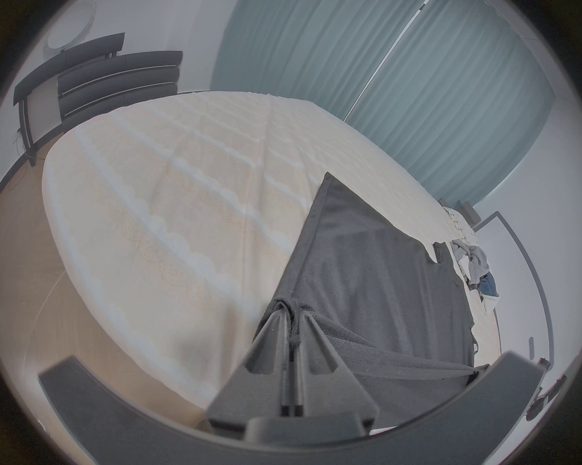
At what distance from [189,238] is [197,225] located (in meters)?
0.015

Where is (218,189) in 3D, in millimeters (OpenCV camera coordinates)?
(-79, -48, 164)

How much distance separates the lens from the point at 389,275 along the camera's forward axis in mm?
195

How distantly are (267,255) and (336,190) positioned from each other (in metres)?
0.175

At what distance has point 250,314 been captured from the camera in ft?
0.363

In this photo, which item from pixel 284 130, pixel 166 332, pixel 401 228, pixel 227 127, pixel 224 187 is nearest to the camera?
pixel 166 332

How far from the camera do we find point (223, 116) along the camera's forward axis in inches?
11.16

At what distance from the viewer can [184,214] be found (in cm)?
13.1

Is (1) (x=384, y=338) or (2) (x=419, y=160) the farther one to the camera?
(2) (x=419, y=160)

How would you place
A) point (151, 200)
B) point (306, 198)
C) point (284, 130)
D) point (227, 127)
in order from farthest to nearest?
point (284, 130) > point (227, 127) > point (306, 198) > point (151, 200)

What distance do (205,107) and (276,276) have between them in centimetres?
40.3

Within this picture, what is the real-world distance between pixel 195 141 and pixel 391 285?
35.2 cm

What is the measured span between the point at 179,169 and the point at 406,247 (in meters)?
0.382

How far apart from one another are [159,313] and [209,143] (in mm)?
231

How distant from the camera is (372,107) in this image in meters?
1.061

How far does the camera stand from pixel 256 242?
148mm

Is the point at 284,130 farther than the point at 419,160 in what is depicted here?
No

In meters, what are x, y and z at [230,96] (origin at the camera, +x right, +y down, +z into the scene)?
(-0.189, -0.440, 0.387)

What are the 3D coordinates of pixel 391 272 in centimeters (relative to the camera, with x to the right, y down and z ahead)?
(15.0, 5.8, 20.2)

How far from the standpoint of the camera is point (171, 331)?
0.080 m

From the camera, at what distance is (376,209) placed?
305 millimetres

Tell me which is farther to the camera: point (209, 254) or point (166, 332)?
point (209, 254)

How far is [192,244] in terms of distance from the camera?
0.396 feet
